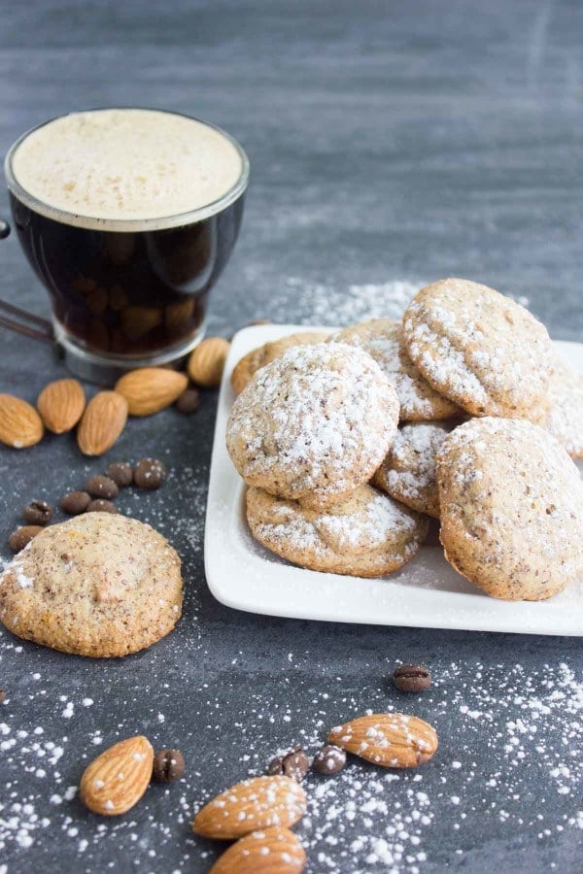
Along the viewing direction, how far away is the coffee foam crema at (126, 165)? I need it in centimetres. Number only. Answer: 39.6
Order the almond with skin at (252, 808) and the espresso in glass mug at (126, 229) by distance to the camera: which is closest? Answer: almond with skin
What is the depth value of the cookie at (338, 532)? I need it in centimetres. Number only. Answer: 34.4
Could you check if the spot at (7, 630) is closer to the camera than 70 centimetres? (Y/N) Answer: Y
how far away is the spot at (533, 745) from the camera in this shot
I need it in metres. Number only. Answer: 0.331
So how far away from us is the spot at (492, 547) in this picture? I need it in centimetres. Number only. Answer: 33.2
